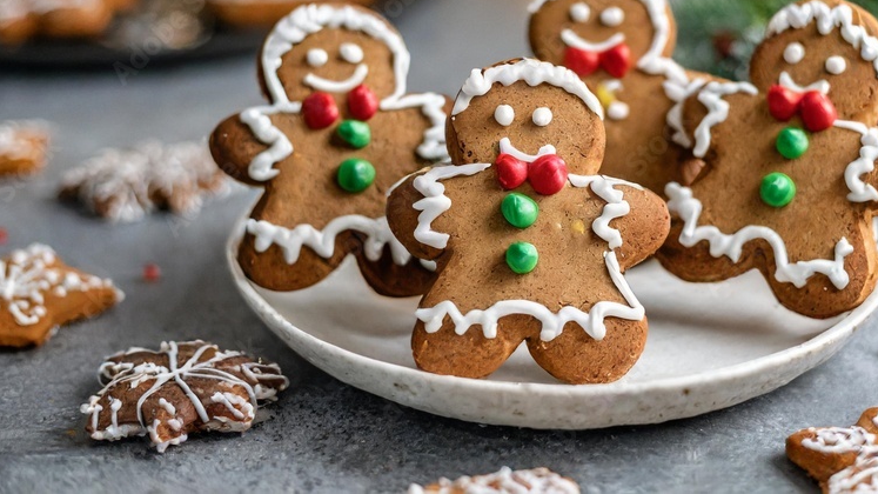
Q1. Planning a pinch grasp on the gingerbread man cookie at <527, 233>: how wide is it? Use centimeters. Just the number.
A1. 7.8

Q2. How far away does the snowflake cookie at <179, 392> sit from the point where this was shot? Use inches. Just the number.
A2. 20.1

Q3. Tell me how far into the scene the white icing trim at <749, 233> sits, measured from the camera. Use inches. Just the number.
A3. 20.9

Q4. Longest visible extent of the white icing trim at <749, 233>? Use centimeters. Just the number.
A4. 6.1

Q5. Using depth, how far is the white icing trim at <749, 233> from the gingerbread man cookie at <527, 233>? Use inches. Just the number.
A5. 3.0

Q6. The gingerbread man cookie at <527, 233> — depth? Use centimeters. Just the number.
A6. 50.1

